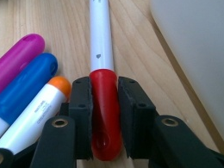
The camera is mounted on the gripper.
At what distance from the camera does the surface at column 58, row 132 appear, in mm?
60
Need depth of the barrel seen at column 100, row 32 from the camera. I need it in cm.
11.5
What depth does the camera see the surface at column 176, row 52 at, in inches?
4.9
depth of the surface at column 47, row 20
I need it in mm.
143
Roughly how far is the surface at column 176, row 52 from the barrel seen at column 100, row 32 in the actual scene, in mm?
50
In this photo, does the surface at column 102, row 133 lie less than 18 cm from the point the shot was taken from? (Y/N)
Y
